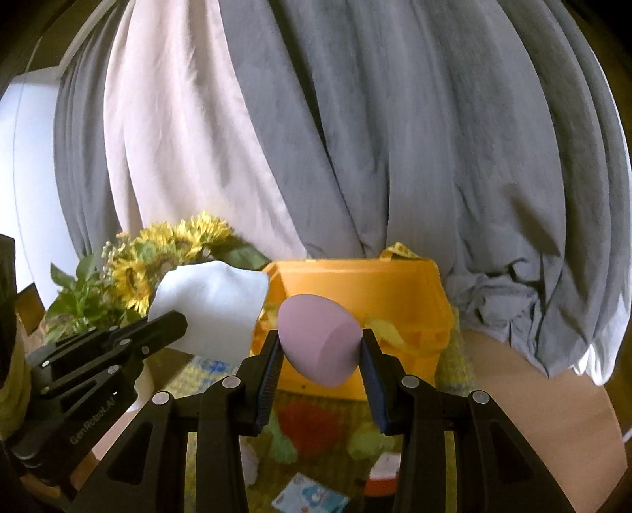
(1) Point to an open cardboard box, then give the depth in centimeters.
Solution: No open cardboard box in view
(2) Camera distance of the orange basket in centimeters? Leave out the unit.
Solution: 43.6
